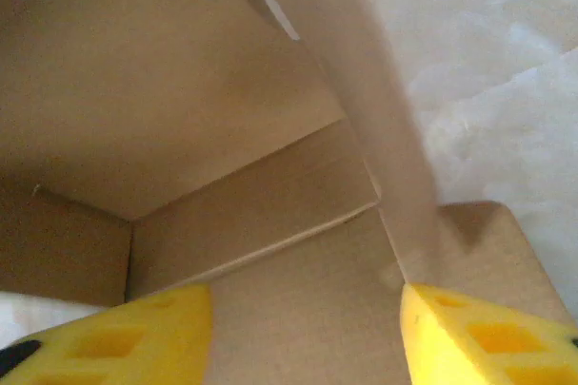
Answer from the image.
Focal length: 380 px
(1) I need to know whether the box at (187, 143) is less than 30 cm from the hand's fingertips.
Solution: Yes.
